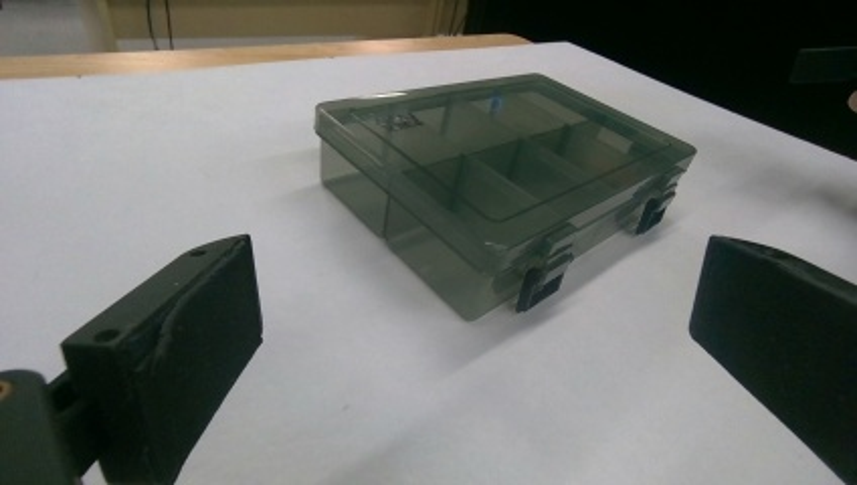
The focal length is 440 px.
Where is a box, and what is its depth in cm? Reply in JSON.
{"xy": [492, 176], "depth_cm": 20.8}
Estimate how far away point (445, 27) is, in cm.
187.8
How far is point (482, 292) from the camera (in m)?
0.180
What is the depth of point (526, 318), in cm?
20.2
